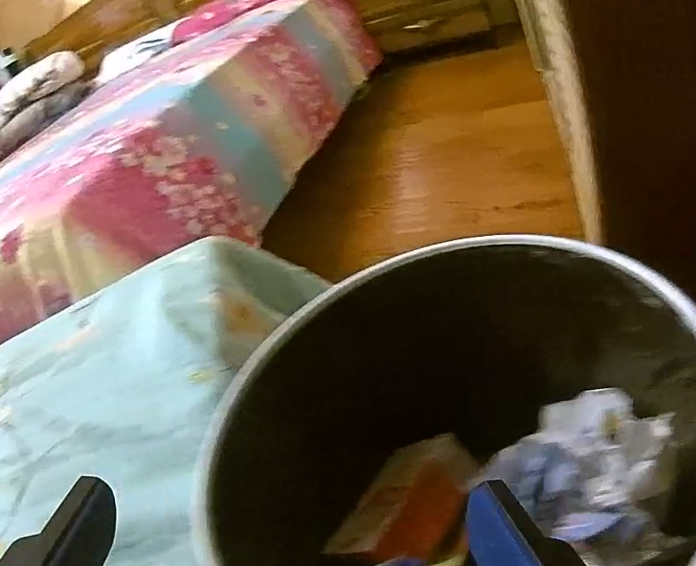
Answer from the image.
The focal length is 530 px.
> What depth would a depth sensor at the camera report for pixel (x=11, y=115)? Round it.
I'd estimate 6 ft.
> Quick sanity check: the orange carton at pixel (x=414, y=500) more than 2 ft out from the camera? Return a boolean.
false
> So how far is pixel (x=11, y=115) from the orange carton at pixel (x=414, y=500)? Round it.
I'd say 7 ft.
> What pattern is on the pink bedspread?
Flowers and stripes
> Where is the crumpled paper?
The crumpled paper is inside the dark bin.
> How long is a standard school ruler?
About 30 cm
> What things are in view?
Bin, crumpled paper, small box, beds, pillows, wooden floor, gripper fingers
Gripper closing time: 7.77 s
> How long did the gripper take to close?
7.77 s
